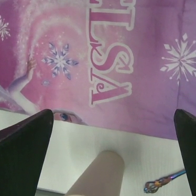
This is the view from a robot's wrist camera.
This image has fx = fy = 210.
1. What side-to-side motion aligns the claw with the placemat seen at [149, 61] (inches)?
It's 2.1 inches to the right.
2. I need to line up with the beige cup seen at [99, 182]. How far sideways (inches)?
Probably 0.9 inches to the left.
